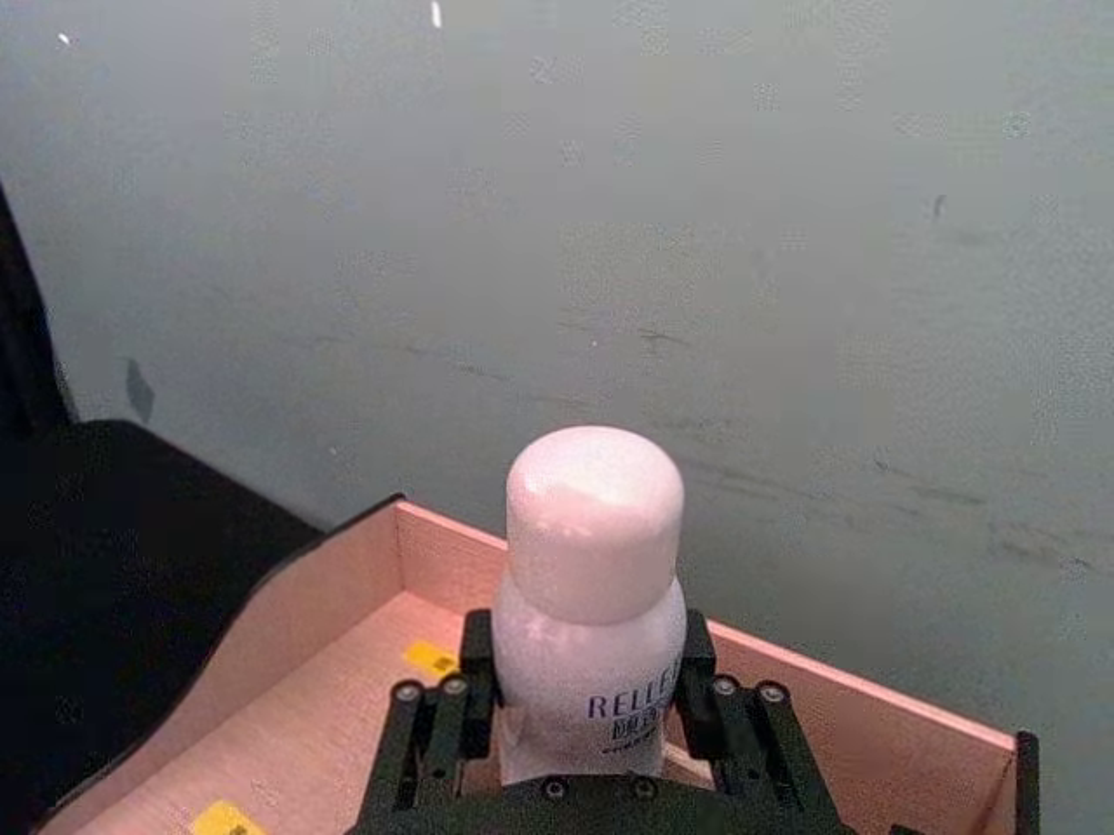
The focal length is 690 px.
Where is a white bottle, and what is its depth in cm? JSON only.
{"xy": [589, 601], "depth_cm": 12.3}
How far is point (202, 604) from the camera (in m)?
0.481
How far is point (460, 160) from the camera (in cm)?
35.4
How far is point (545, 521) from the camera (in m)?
0.119
